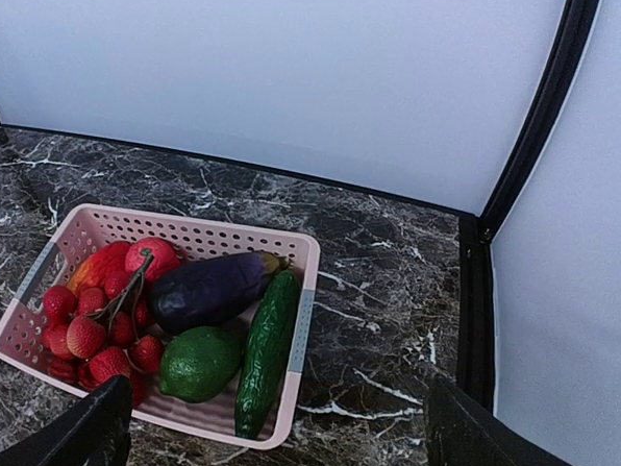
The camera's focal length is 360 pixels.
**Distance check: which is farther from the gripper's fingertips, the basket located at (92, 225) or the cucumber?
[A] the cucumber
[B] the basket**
[B] the basket

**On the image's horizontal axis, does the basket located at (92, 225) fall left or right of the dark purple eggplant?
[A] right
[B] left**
[B] left

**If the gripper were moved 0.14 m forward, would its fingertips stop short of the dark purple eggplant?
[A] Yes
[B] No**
[A] Yes

